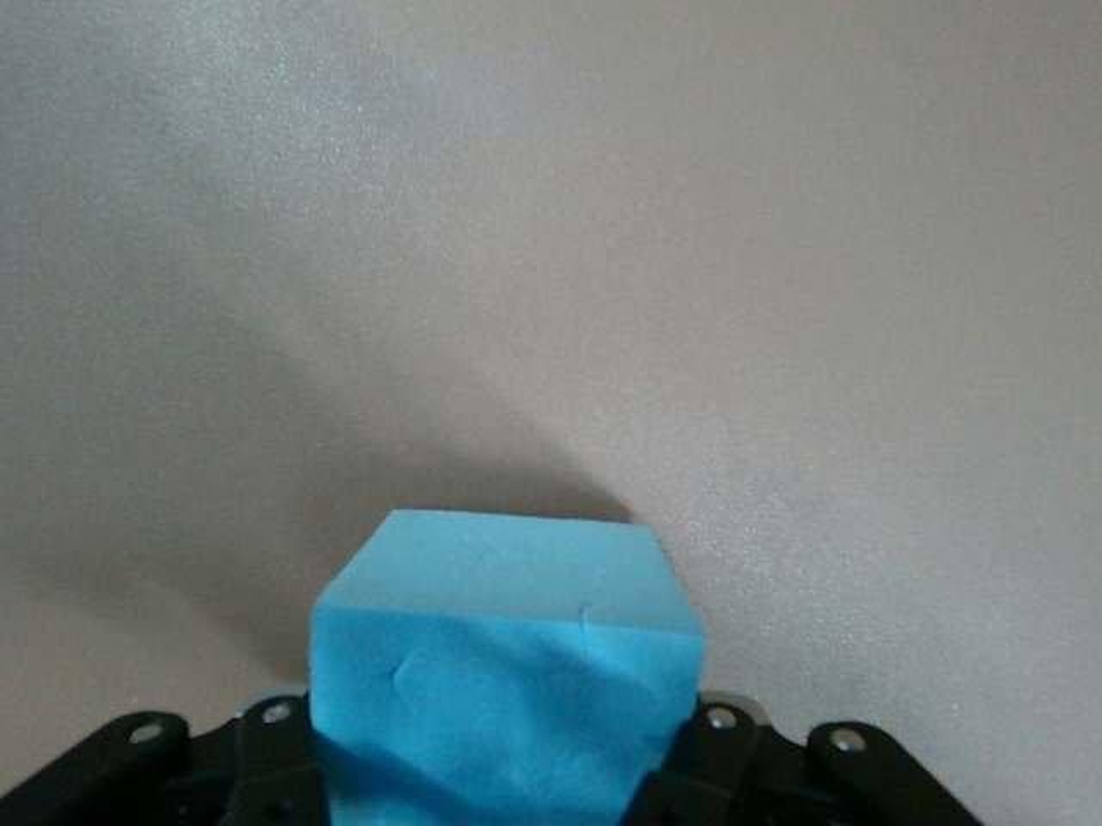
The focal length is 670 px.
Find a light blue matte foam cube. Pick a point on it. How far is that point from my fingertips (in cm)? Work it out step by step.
Where the fingertips would meet: at (514, 672), depth ≈ 16.4 cm
Light blue matte foam cube: at (507, 661), depth ≈ 10.3 cm
Forward = object depth - fingertip depth = 10.3 - 16.4 = -6.1 cm
Right of the fingertips ≈ 0.3 cm
Down from the fingertips ≈ -2.5 cm
Distance = sqrt(forward^2 + right^2 + down^2) = sqrt((-6.1)^2 + 0.3^2 + (-2.5)^2) = 6.6 cm
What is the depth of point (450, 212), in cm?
15.6
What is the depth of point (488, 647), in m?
0.10
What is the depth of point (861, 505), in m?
0.17
